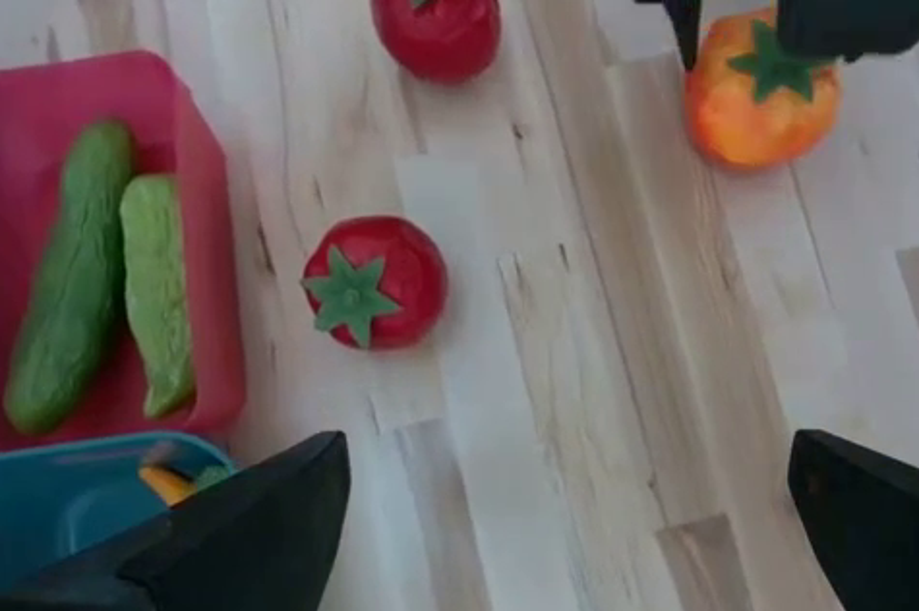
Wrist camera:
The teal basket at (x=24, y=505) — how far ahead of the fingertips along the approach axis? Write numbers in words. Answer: One hundred fifty-four millimetres.
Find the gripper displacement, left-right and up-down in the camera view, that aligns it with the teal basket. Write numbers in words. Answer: Left two hundred forty-two millimetres, then down one hundred twelve millimetres.
